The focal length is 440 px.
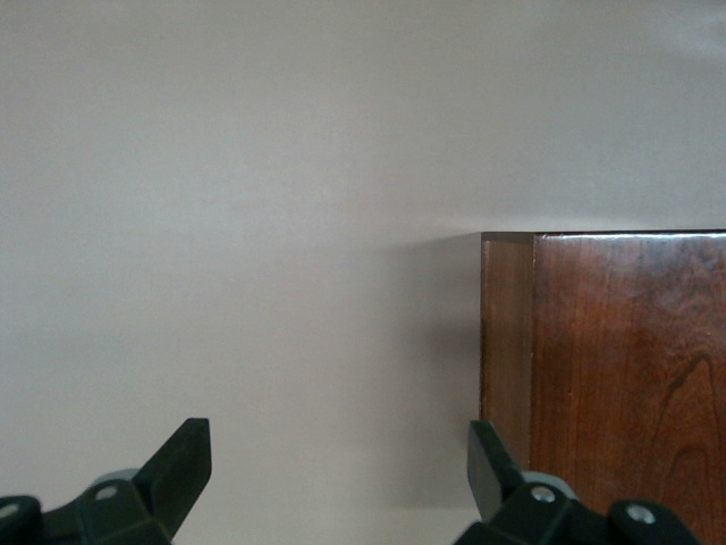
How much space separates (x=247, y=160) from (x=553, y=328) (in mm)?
446

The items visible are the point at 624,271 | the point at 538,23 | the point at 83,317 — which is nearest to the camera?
the point at 624,271

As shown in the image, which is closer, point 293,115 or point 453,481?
point 293,115

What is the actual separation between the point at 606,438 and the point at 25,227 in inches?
30.87

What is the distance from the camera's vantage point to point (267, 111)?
1.973 feet

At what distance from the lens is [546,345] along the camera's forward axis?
40.7 centimetres

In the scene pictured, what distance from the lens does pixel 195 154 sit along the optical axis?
611 mm

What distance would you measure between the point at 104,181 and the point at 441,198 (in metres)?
0.476

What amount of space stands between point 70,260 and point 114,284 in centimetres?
7.1

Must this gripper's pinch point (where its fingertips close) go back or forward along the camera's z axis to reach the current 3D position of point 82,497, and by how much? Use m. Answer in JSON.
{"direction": "back", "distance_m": 0.057}

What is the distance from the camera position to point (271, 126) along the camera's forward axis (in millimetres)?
603

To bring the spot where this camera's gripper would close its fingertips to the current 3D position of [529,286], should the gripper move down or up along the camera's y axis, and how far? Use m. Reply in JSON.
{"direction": "up", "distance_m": 0.054}

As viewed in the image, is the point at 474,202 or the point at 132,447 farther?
the point at 132,447

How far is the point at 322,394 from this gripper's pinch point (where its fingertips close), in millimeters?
489

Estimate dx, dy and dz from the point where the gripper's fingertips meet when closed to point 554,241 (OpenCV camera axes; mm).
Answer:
(180, -95, 233)

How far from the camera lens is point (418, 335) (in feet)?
2.050

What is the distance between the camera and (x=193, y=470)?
0.458ft

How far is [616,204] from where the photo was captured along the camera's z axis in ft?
1.959

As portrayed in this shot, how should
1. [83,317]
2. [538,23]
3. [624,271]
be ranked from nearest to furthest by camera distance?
1. [624,271]
2. [538,23]
3. [83,317]

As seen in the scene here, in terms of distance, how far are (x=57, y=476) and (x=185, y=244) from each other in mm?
411

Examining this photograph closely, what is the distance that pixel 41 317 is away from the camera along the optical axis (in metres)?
0.641

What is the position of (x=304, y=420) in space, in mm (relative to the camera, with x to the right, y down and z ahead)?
(-91, 210, 644)

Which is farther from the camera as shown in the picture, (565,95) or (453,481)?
(453,481)

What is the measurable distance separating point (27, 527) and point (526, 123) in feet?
2.069

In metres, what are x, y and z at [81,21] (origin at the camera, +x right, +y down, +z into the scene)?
(-0.391, -0.351, 0.598)

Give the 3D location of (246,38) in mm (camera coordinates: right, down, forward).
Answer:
(-163, -325, 593)

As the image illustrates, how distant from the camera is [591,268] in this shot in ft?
1.308
